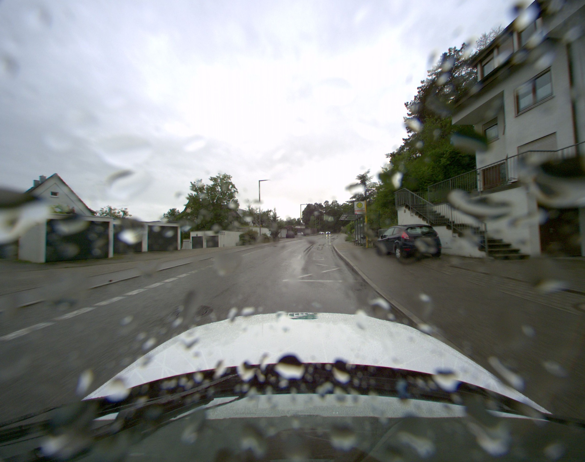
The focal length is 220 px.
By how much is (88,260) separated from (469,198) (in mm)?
19270

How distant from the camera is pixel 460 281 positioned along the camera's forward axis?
5.56 meters

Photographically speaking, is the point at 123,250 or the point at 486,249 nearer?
the point at 486,249

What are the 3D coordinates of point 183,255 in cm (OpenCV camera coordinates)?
(-713, 158, 1384)

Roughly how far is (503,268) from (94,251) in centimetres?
1930

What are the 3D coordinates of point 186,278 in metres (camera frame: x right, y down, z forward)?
(-3.60, 1.55, 7.12)

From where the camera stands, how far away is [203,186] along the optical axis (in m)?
38.4

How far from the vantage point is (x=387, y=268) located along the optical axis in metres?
7.66

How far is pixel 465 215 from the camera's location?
988 centimetres

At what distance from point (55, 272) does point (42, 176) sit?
27712 mm

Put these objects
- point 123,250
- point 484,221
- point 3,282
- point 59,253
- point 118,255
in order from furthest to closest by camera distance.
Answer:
point 123,250 > point 118,255 > point 59,253 > point 484,221 > point 3,282

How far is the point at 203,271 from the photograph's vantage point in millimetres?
8388

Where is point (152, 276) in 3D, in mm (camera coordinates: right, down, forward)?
(-4748, 1538, 7222)

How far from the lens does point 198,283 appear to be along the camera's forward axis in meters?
6.36

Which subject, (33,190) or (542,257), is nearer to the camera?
(542,257)

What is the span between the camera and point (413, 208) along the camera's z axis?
1185 centimetres

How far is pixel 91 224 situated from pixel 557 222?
22441 millimetres

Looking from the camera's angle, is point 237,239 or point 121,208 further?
point 237,239

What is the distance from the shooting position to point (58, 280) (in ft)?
21.4

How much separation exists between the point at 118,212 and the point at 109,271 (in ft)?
61.2

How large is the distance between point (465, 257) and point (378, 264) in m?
3.23

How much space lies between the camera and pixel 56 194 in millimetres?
24549

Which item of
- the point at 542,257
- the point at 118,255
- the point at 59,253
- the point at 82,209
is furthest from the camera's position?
the point at 82,209
